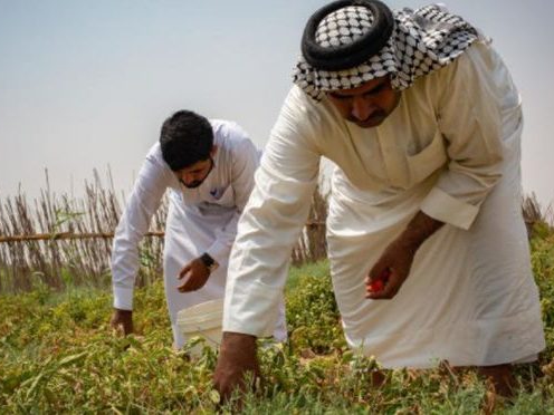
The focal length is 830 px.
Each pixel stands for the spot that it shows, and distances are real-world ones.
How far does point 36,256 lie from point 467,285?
6979 mm

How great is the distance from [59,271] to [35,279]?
29cm

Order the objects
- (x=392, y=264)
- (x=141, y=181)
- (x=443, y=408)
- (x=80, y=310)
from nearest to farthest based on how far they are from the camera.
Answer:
(x=443, y=408), (x=392, y=264), (x=141, y=181), (x=80, y=310)

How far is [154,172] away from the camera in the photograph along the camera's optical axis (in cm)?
452

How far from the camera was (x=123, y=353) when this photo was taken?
8.98 ft

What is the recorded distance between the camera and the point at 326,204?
11.1 metres

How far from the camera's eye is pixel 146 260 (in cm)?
926

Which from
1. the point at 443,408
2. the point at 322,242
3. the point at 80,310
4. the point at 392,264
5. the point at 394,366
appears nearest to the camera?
the point at 443,408

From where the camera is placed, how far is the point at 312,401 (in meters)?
2.22

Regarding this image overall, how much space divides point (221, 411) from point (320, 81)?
1.00 m

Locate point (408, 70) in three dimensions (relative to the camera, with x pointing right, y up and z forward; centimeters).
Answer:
(40, 41, 252)

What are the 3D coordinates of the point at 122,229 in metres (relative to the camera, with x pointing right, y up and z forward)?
(-0.86, -0.12, 4.62)

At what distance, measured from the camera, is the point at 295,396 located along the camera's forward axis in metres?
2.42

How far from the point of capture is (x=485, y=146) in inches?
110

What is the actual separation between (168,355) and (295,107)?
915 millimetres

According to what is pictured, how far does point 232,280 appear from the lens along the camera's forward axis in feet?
8.66

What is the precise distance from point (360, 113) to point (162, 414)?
1070mm

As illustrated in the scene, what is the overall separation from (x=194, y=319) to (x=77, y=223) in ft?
20.9

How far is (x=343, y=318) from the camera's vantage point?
11.4ft

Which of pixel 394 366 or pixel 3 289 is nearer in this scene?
pixel 394 366

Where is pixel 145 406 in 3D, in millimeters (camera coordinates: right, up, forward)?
(-368, -559, 2329)

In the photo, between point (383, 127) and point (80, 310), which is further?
point (80, 310)

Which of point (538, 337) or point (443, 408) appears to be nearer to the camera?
point (443, 408)
